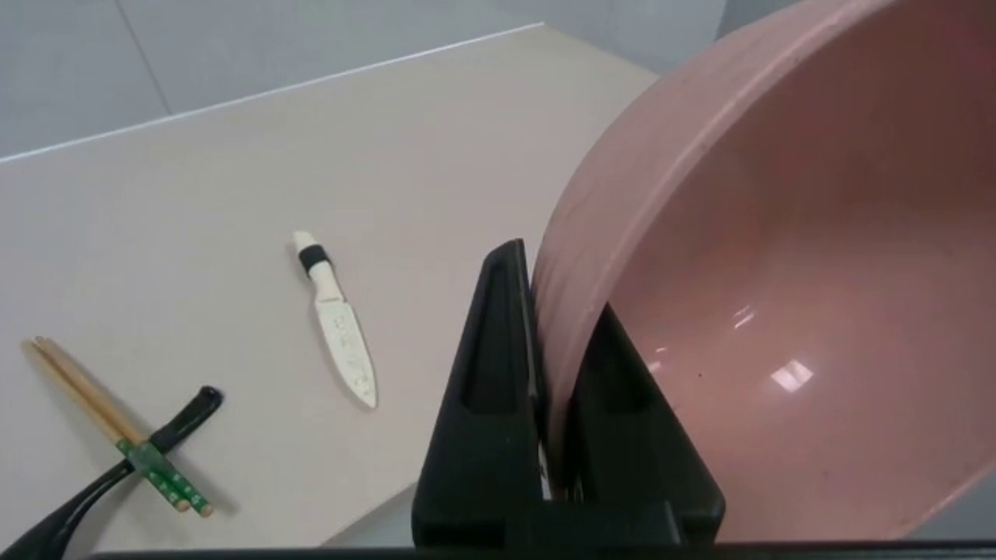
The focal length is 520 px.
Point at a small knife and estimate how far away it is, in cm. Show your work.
Position in the image: (336, 318)
Edge pixels: (319, 325), (356, 313)
Size in the image = sqrt((356 - 319)^2 + (325 - 313)^2) = 39 px
Physical size ≈ 2.8 cm
Distance from the camera = focal length * physical size / size in the image = 520 * 2.8 / 39 = 37.3 cm
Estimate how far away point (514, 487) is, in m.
0.065
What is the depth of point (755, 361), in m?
0.152
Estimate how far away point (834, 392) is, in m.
0.148
